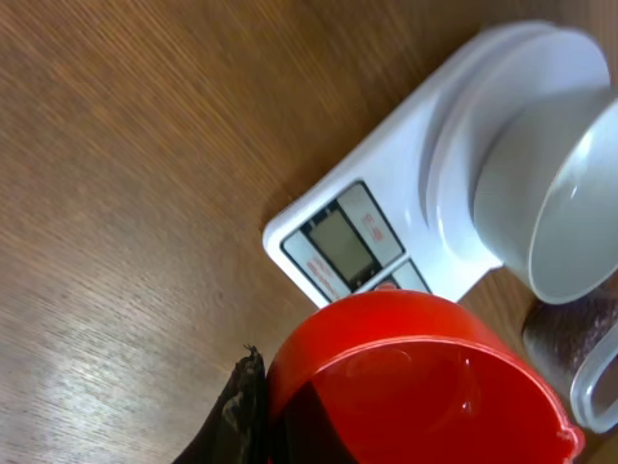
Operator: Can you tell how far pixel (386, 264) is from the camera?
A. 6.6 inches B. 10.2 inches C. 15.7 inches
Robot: B.
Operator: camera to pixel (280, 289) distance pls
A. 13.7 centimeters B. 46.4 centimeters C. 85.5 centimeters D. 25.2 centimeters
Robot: D.
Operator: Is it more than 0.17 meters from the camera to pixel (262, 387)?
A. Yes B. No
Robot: B.
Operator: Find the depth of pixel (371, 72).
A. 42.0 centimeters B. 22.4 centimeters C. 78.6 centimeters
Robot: B.
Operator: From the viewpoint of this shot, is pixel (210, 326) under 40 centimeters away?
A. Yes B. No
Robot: A.
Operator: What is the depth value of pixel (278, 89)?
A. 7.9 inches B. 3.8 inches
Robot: A.
